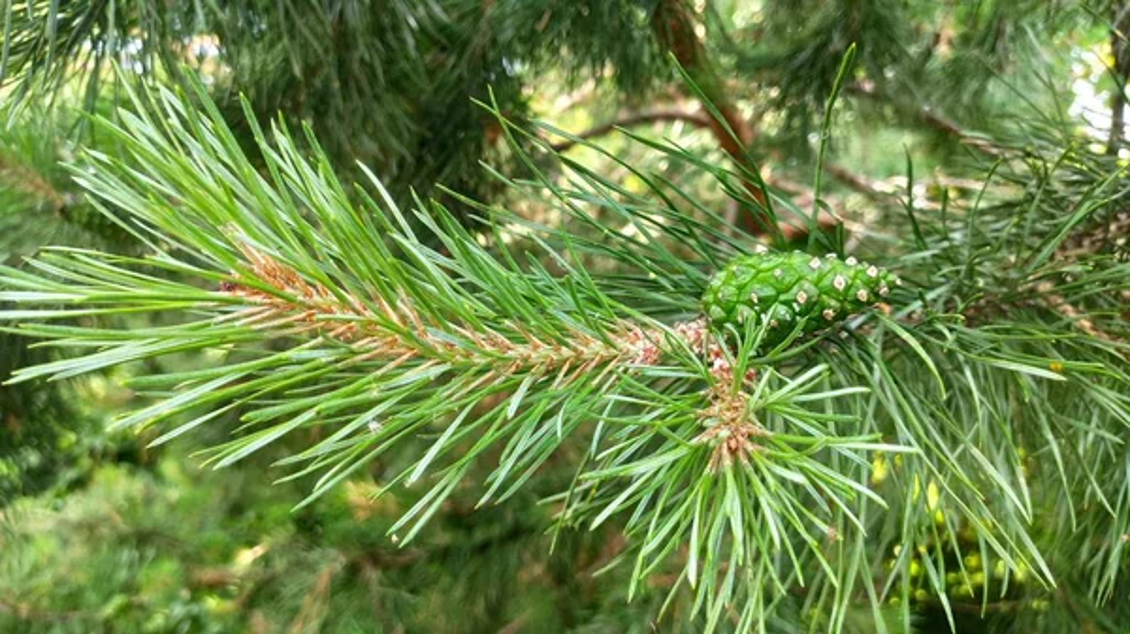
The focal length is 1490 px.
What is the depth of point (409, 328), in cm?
29.6
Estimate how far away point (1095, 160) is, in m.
0.42
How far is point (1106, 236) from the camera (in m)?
0.40
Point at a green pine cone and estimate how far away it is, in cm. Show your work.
Position in the image: (793, 292)
Opposite edges: (703, 298), (897, 283)
Apparent span = √((897 - 703)² + (298 - 283)²) = 195 px
Real span ≈ 4.3 cm
Distance = focal length · real span / apparent span = 1490 · 4.3 / 195 = 32.9 cm
